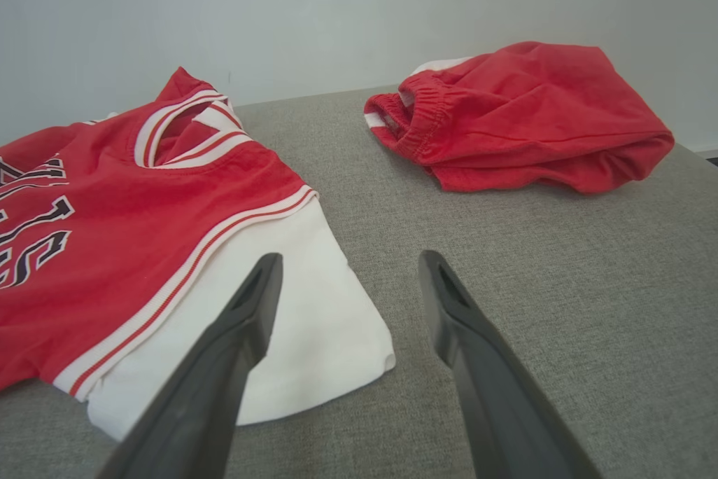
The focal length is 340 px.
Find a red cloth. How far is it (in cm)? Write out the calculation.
Location: (516, 119)
Opposite edges: (366, 114), (658, 119)
Size in pixels = √((658 - 366)² + (119 - 114)²) = 292 px
True size ≈ 19.2 cm
Distance = focal length · true size / size in pixels = 340 · 19.2 / 292 = 22.4 cm
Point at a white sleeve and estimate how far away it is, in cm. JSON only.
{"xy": [329, 355], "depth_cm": 15.1}
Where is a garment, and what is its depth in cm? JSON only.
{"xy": [74, 225], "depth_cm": 20.7}
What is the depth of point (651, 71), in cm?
60.7
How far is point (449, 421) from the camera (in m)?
0.133
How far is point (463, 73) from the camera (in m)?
0.258
